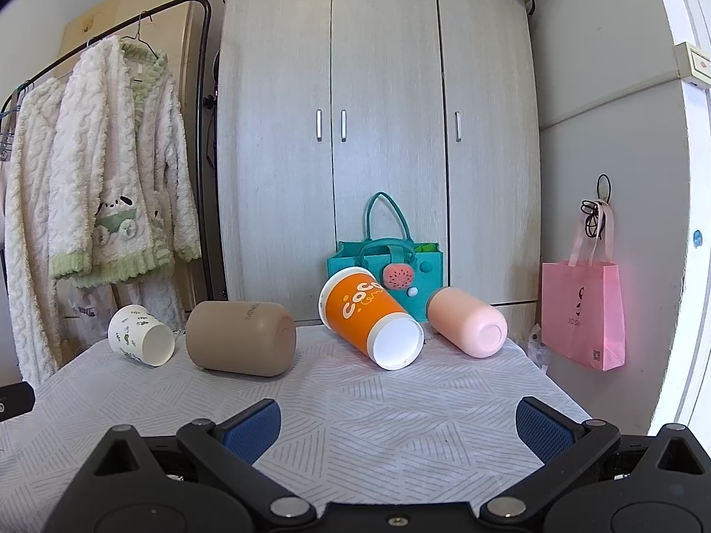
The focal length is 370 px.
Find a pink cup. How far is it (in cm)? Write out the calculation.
Location: (466, 328)
Edge pixels: (451, 342), (482, 301)
Apparent size = √((482 − 451)² + (342 − 301)²) = 51 px
Real size ≈ 5.8 cm
Depth = focal length × real size / apparent size = 370 × 5.8 / 51 = 42.1 cm
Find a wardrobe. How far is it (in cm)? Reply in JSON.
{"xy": [377, 123], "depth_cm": 97.8}
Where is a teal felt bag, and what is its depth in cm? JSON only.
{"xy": [387, 266], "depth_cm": 89.2}
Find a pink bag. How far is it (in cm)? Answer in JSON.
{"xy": [583, 314], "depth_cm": 86.8}
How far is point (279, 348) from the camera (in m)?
0.342
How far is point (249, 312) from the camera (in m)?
0.335
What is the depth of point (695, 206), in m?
0.534
